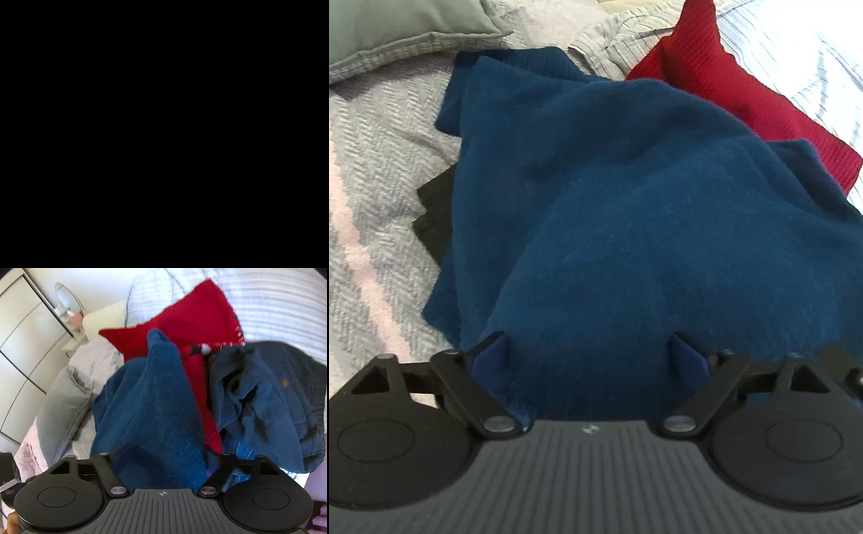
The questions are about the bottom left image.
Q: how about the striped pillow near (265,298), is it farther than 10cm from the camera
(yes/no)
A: Yes.
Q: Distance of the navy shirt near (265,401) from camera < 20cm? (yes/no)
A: Yes.
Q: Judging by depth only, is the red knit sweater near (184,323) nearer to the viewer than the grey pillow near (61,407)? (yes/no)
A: Yes.
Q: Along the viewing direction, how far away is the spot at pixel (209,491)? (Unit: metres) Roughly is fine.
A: 0.06m.
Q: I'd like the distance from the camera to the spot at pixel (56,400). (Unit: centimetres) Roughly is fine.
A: 53cm.
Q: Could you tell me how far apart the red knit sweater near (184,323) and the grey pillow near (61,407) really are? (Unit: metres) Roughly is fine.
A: 0.55m.
